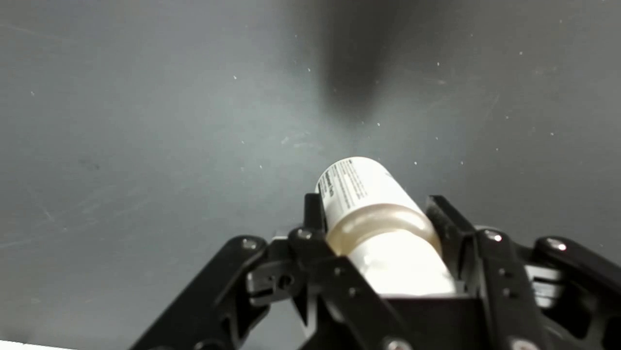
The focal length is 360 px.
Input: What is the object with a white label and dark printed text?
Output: A small bottle
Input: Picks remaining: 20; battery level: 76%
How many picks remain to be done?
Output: There are 20 picks remaining.
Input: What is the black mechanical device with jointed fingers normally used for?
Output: Grasping and holding objects
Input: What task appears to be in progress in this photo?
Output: A gripper appears to be grasping a small bottle above or on a grey surface.
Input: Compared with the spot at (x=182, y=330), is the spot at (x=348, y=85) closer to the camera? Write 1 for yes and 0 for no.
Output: 0
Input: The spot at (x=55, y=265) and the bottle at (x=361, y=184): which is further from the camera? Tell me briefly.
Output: The spot at (x=55, y=265) is more distant.
